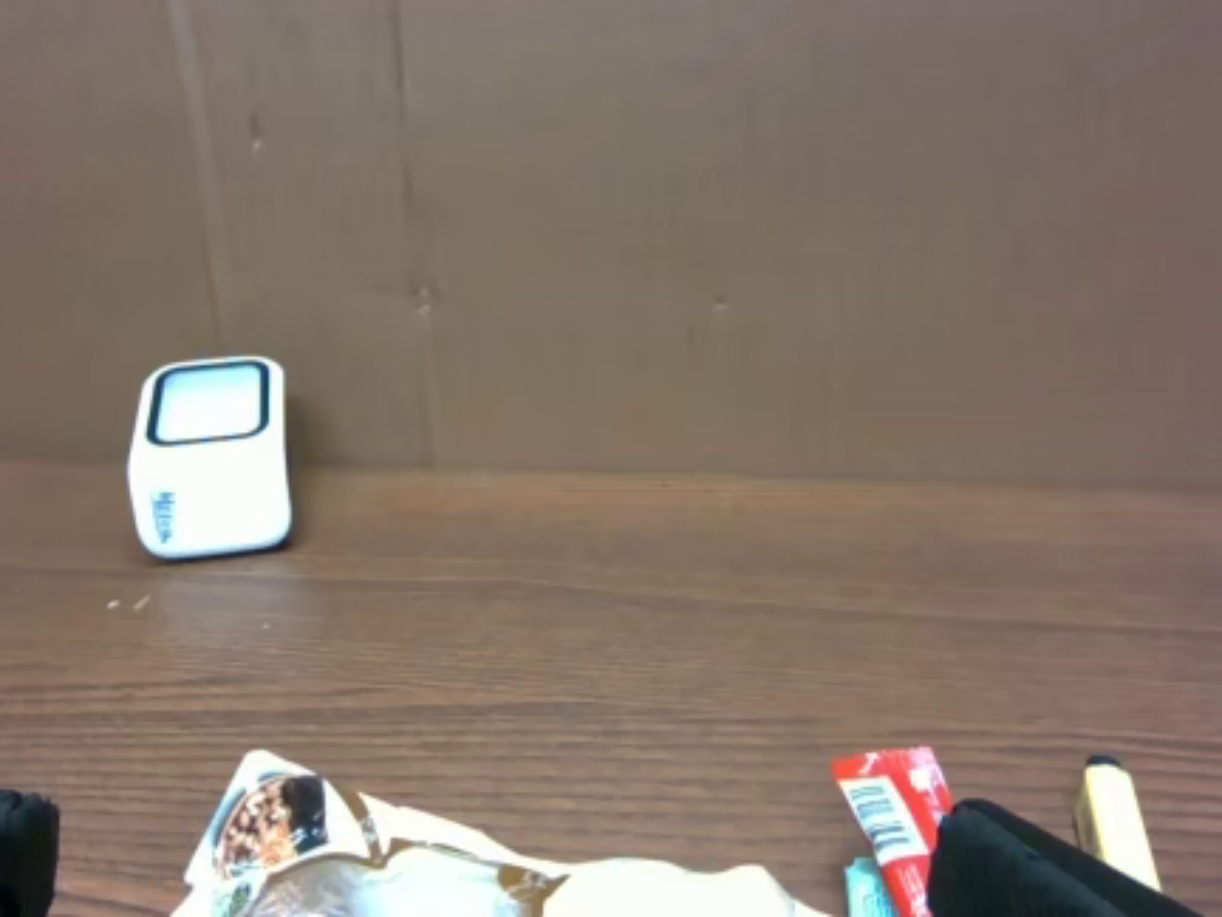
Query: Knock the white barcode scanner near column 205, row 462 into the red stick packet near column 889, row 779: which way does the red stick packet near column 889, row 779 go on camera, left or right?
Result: Right
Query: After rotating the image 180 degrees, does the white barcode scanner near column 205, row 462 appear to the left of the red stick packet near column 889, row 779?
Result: No
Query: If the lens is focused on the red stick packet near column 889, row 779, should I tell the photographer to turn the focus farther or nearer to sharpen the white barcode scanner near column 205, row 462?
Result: Farther
